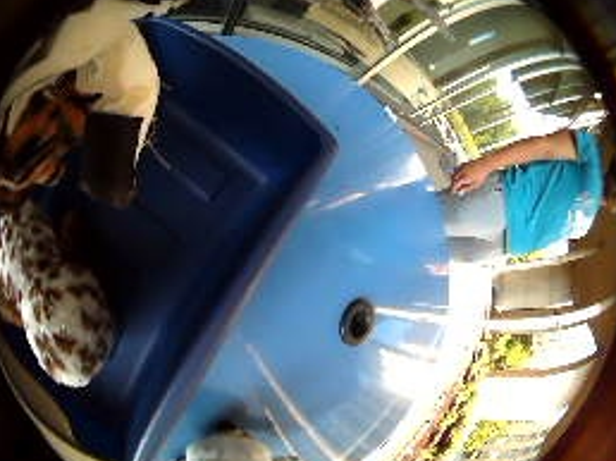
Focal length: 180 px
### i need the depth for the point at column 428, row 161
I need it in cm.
235.5

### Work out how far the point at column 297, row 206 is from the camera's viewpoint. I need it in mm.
108

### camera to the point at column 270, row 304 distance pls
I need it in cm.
18.6

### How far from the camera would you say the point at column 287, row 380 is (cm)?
17.9

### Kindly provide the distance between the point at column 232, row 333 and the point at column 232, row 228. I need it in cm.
10.6

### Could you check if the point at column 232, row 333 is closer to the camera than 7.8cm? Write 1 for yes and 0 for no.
0

